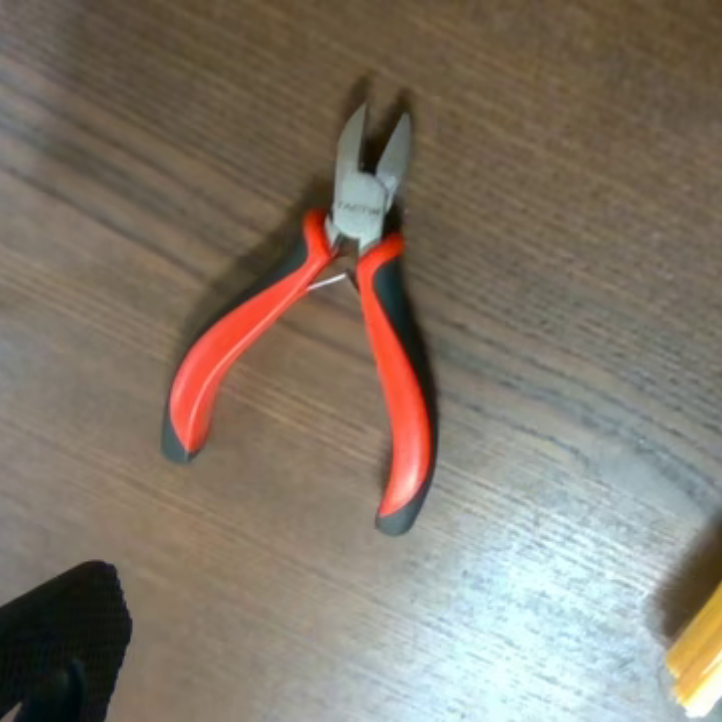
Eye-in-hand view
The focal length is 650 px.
gripper lateral delta to the pliers (cm; use signs: + is right) = -2
forward distance from fingertips along the tool axis to the pliers (cm) = 8
